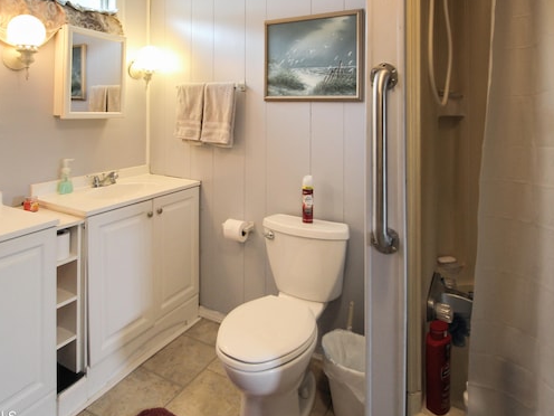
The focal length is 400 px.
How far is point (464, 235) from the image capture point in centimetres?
161

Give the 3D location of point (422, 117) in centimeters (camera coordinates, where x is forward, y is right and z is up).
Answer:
(113, 40, 25)

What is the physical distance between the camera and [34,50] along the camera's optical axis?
1863 mm

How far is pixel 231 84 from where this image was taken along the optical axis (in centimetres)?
223

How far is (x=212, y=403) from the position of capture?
189 cm

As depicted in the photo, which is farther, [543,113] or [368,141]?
[368,141]

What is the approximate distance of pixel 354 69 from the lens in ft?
6.36

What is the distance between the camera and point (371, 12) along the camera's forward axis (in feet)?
3.47

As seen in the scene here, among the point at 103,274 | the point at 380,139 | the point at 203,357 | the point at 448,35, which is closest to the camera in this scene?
the point at 380,139

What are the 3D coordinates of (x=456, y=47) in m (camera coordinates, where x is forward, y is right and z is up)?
(1.49, 0.65, 0.59)

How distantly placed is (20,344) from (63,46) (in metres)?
1.43

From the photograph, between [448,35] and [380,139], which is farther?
[448,35]

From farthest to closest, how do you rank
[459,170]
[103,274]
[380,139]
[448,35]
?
1. [103,274]
2. [459,170]
3. [448,35]
4. [380,139]

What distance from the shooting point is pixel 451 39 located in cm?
138

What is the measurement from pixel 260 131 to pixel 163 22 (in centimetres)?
101

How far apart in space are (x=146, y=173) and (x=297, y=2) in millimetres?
1431

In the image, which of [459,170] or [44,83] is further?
[44,83]

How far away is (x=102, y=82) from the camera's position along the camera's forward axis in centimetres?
221

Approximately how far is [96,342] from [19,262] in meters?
0.59

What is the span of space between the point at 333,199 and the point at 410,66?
109 cm

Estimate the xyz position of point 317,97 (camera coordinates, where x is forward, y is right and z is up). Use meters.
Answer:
(2.04, 0.21, 0.56)

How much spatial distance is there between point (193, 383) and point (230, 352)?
0.69 metres

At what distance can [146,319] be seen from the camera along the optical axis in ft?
7.16
